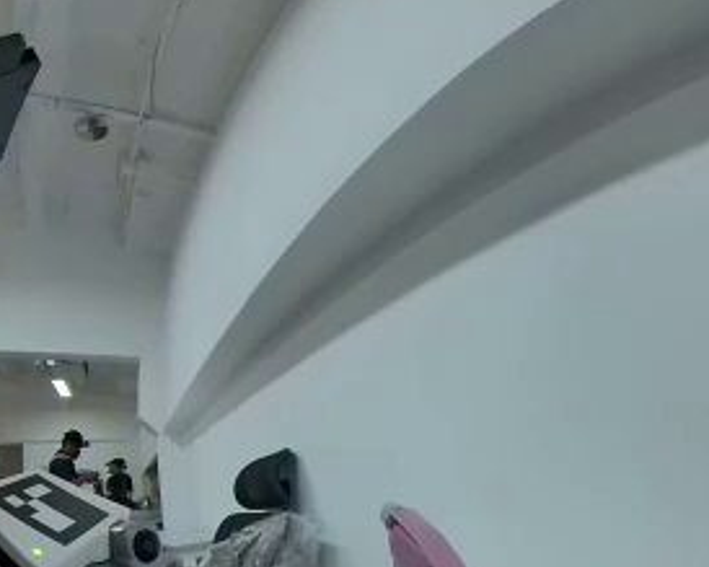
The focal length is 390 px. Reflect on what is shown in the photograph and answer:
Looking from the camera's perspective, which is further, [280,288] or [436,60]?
[280,288]

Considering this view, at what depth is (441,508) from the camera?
1.903 ft

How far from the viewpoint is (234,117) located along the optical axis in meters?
2.13

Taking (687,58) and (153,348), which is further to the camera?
(153,348)

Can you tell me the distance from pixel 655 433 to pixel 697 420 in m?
0.05

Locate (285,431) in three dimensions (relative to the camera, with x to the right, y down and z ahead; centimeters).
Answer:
(-23.2, 44.6, 121.6)

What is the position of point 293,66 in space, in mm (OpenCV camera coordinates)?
(-224, -707, 1335)

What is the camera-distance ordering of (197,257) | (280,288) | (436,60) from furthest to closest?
(197,257) > (280,288) > (436,60)

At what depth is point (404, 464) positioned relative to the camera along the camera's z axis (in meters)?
0.69

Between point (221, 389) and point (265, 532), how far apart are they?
3.682ft

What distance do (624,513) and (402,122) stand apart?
619mm

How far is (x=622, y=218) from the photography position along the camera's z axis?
0.42 m

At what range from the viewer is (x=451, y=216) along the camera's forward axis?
708 mm

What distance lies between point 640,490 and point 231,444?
1.81m

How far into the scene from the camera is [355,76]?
82.7 cm

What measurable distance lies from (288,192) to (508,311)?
63.6 cm

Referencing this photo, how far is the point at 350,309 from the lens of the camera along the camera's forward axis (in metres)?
0.96

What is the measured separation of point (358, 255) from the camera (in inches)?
37.06

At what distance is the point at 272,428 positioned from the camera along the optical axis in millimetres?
1314

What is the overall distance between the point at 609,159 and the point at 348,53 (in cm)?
67.0

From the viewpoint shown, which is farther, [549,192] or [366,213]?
[366,213]

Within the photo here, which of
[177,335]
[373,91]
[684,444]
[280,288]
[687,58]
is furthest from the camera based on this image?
[177,335]

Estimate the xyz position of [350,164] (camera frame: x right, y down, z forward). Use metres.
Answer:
(-0.011, -0.205, 0.718)
